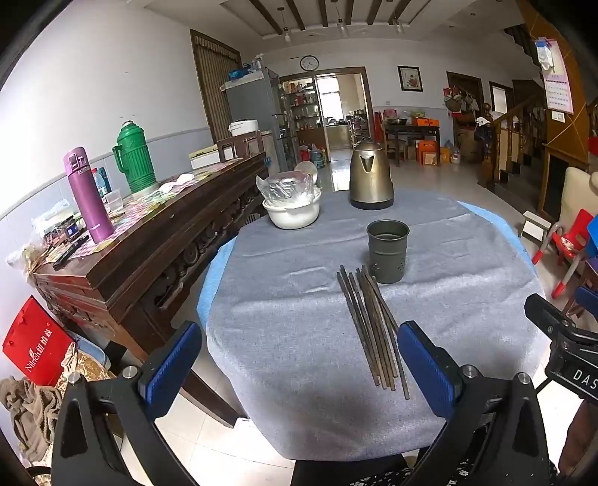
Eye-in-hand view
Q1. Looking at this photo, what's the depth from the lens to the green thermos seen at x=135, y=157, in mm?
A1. I'd estimate 655mm.

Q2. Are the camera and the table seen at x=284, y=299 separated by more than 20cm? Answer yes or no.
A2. yes

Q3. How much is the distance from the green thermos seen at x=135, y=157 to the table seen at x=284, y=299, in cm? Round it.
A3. Estimated: 79cm.

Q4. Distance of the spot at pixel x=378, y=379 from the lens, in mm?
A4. Roughly 263mm.

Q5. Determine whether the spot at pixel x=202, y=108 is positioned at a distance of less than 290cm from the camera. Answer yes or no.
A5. yes

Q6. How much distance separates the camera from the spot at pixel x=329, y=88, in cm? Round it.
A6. The depth is 381cm.

